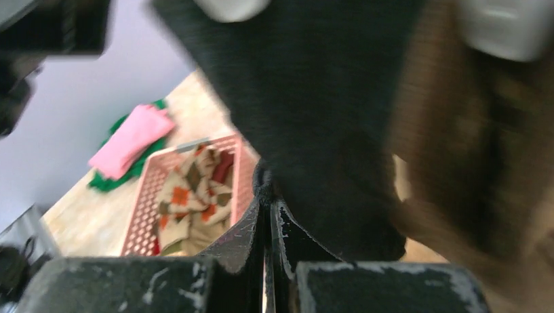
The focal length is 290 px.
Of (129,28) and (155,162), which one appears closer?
(155,162)

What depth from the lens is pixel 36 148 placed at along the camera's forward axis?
29.15 inches

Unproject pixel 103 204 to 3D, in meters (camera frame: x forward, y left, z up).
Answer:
(0.691, 0.413, -0.114)

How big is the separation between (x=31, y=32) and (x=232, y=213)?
0.327 metres

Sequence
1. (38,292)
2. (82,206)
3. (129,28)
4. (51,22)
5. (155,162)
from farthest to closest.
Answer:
(129,28) → (82,206) → (155,162) → (51,22) → (38,292)

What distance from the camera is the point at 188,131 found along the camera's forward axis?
0.748m

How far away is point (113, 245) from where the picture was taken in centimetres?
60.4

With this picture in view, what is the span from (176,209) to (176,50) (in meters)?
0.618

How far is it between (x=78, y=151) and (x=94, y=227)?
27.9 centimetres

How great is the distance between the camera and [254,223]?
0.103 meters

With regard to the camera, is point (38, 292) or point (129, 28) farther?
point (129, 28)

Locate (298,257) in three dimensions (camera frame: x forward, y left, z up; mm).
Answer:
(75, -6, -26)

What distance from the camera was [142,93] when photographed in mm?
892

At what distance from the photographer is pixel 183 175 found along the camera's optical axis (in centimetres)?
52.8

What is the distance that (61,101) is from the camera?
2.443 ft

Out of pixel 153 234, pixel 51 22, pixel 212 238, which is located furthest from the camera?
pixel 153 234

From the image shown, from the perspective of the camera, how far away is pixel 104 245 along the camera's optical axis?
61.2cm

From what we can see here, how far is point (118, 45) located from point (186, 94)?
21.7cm

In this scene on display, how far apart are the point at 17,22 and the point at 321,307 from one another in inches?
9.48

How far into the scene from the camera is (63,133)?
77.4 centimetres

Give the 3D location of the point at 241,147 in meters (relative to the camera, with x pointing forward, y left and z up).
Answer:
(0.545, 0.065, 0.017)

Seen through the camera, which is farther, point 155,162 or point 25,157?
point 25,157

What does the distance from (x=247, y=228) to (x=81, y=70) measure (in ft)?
2.808
